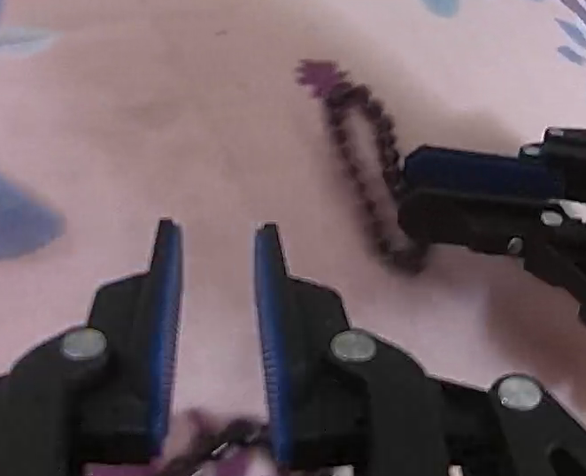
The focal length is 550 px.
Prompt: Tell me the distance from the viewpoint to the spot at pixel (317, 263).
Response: approximately 0.173 m

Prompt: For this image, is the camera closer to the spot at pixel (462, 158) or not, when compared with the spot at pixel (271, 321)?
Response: no

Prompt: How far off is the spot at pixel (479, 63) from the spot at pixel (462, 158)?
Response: approximately 0.096 m

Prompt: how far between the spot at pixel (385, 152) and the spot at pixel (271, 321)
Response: approximately 0.126 m

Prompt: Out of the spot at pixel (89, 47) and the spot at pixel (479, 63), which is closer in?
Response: the spot at pixel (89, 47)

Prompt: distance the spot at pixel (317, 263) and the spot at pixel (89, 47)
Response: approximately 0.105 m

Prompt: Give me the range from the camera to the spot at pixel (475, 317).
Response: approximately 0.191 m

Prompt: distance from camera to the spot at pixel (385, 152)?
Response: approximately 0.203 m

